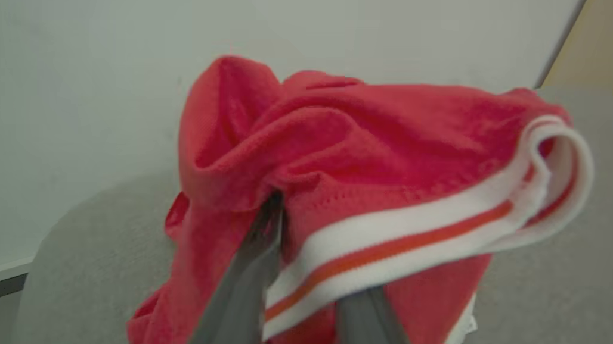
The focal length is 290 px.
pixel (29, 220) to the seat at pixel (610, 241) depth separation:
25.9 cm
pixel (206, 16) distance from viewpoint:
40.2 cm
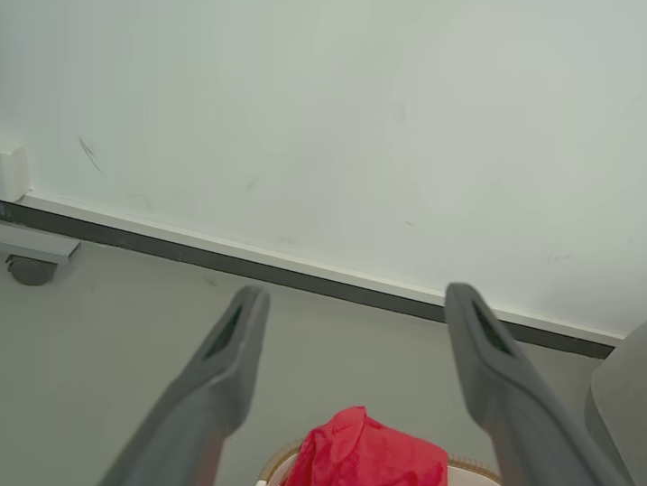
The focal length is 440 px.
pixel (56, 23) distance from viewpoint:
64.7 cm
